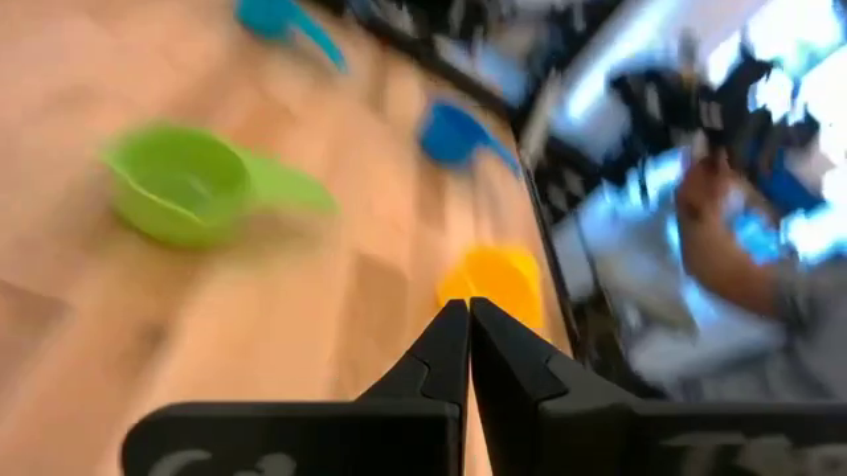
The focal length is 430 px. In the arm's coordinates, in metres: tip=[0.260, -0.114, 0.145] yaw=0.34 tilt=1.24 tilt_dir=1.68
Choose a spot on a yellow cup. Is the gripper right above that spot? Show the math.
Yellow cup: at (495, 275)
Going straight down, the gripper lands: below the picture
Offset right in the picture ≈ 0.120 m
Offset up in the picture ≈ 0.158 m
Picture right, in the arm's axes = (cos(yaw), sin(yaw)) = (cos(0.34), sin(0.34)) = (0.943, 0.333)
Picture up, in the arm's axes = (-sin(yaw), cos(yaw)) = (-0.333, 0.943)
Move = offset right * picture right + offset up * picture up = 0.120 * (0.943, 0.333) + 0.158 * (-0.333, 0.943) = (0.061, 0.189) m
Goal = tip + move = (0.260, -0.114) + (0.061, 0.189) = (0.321, 0.075) m
Distance to move = sqrt(0.061^2 + 0.189^2) = 0.199 m
Lined up (within 0.02 m)? 0.199 >= 0.02, so no
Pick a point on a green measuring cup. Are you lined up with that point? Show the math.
Green measuring cup: at (195, 183)
Going straight down, the gripper lands: below the picture
Offset right in the picture ≈ -0.095 m
Offset up in the picture ≈ 0.160 m
Picture right, in the arm's axes = (cos(yaw), sin(yaw)) = (cos(0.34), sin(0.34)) = (0.943, 0.333)
Picture up, in the arm's axes = (-sin(yaw), cos(yaw)) = (-0.333, 0.943)
Move = offset right * picture right + offset up * picture up = -0.095 * (0.943, 0.333) + 0.160 * (-0.333, 0.943) = (-0.143, 0.119) m
Goal = tip + move = (0.260, -0.114) + (-0.143, 0.119) = (0.117, 0.005) m
Distance to move = sqrt((-0.143)^2 + 0.119^2) = 0.186 m
Lined up (within 0.02 m)? 0.186 >= 0.02, so no
